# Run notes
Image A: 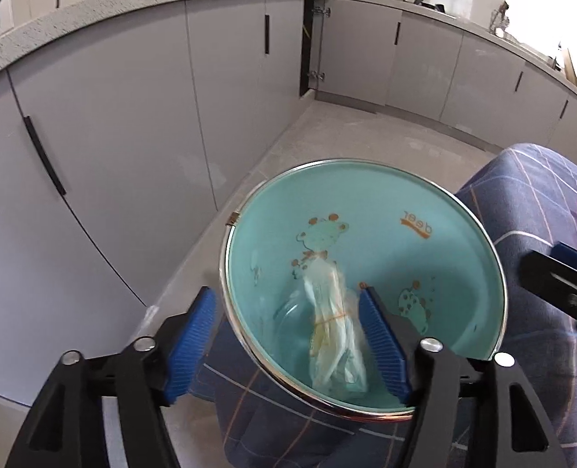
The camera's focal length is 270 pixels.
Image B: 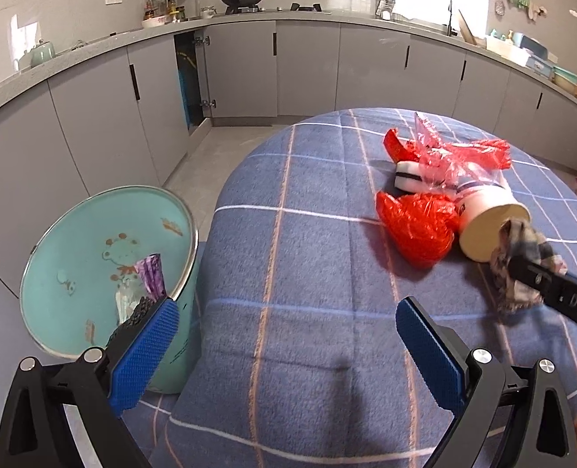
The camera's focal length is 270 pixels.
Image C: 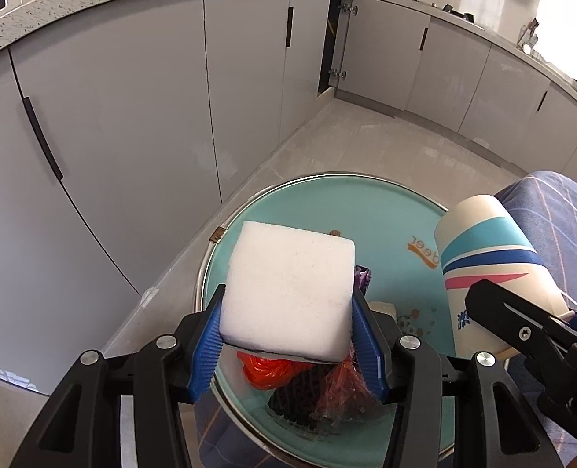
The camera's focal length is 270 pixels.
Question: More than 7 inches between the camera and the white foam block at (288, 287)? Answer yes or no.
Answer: no

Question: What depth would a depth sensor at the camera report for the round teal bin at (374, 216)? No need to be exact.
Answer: about 10 inches

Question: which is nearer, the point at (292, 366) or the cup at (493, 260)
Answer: the cup at (493, 260)

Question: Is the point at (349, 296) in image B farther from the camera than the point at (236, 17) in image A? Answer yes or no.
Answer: no

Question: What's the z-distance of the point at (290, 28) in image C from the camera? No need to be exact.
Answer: about 28 inches

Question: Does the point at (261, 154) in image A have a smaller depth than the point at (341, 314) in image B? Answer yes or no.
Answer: no

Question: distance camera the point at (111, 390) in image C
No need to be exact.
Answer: about 2 inches

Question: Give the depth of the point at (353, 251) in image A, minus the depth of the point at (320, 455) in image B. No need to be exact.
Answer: 9 inches

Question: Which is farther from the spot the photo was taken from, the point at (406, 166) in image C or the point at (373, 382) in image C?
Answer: the point at (406, 166) in image C

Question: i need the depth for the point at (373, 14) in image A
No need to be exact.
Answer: about 44 inches

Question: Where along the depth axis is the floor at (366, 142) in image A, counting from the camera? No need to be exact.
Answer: about 55 inches

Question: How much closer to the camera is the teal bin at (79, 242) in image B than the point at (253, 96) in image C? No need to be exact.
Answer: 18 inches

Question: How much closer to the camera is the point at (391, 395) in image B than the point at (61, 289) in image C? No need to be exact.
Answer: 10 inches

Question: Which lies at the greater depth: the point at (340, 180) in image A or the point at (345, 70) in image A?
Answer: the point at (345, 70) in image A

